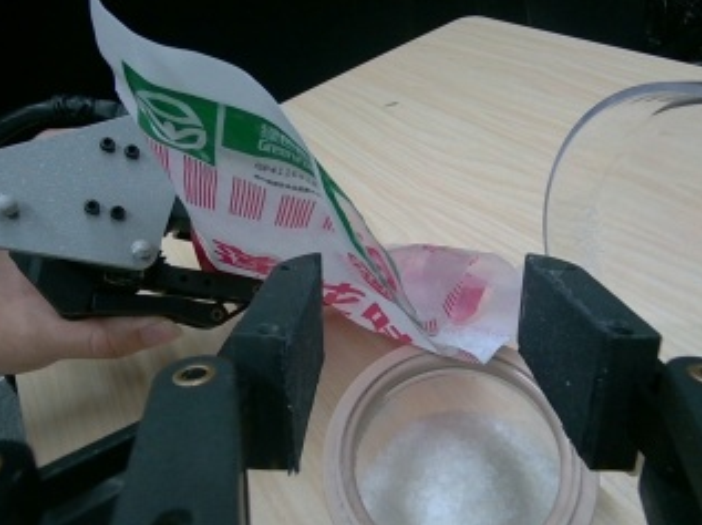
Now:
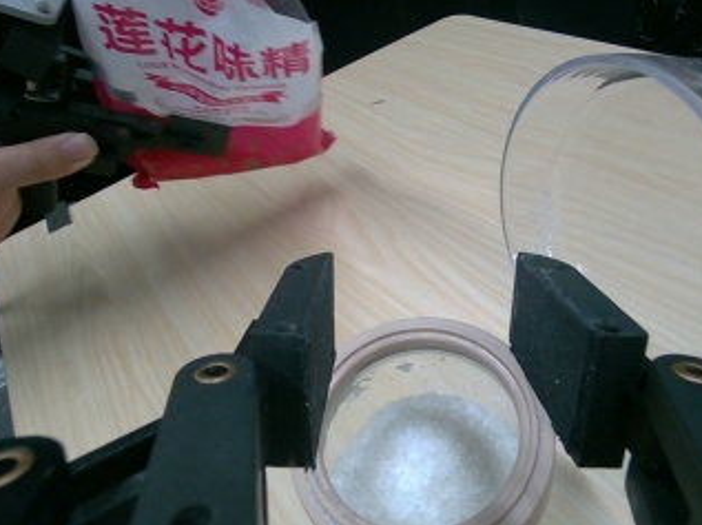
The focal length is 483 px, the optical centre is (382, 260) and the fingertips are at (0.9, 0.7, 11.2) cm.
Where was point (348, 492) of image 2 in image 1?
[377, 513]
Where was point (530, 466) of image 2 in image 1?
[574, 498]
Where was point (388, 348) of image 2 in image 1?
[417, 368]
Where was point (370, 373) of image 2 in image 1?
[399, 392]
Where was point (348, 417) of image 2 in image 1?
[376, 435]
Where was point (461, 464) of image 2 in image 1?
[492, 487]
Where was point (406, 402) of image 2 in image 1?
[433, 420]
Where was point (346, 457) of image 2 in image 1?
[372, 475]
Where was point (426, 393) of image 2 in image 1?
[453, 411]
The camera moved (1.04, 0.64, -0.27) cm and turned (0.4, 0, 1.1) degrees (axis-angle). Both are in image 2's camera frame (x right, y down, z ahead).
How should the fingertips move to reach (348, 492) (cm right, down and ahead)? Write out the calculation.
In image 1: (377, 513)
Lens distortion: small
Corrected for the turn = (377, 513) rotated by (-0.4, 0, -1.1) degrees = (382, 517)
Disparity in x = 382 - 348 = 34 px
Pixels from centre = 382 - 382 = 0 px
Depth = (focal length * move right - pixels from centre * move ahead) / disparity = (483 * 1.04 - 0 * (-0.27)) / 34 = (502.32 - 0) / 34 = 502.32 / 34 = 14.8 cm
Right of the camera = (x - centre x) * depth / focal length = (348 - 382) * 14.8 / 483 = -1.0 cm
Down from the camera = (y - centre y) * depth / focal length = (492 - 260) * 14.8 / 483 = 7.1 cm
Offset = (right, down, depth) - fingertips = (-1.0, 7.1, 14.8) - (0.9, 0.7, 11.2) = (-1.9, 6.4, 3.6) cm
Would the fingertips close on that exact spot? no
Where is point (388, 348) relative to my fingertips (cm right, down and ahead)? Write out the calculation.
In image 1: (417, 368)
Lens distortion: small
Corrected for the turn = (417, 368) rotated by (-0.4, 0, -1.1) degrees = (419, 371)
Disparity in x = 419 - 388 = 31 px
Pixels from centre = 419 - 382 = 37 px
Depth = (focal length * move right - pixels from centre * move ahead) / disparity = (483 * 1.04 - 37 * (-0.27)) / 31 = (502.32 - (-9.99)) / 31 = 512.31 / 31 = 16.5 cm
Right of the camera = (x - centre x) * depth / focal length = (388 - 382) * 16.5 / 483 = 0.2 cm
Down from the camera = (y - centre y) * depth / focal length = (348 - 260) * 16.5 / 483 = 3.0 cm
Offset = (right, down, depth) - fingertips = (0.2, 3.0, 16.5) - (0.9, 0.7, 11.2) = (-0.7, 2.3, 5.3) cm
Would the fingertips close on that exact spot? no
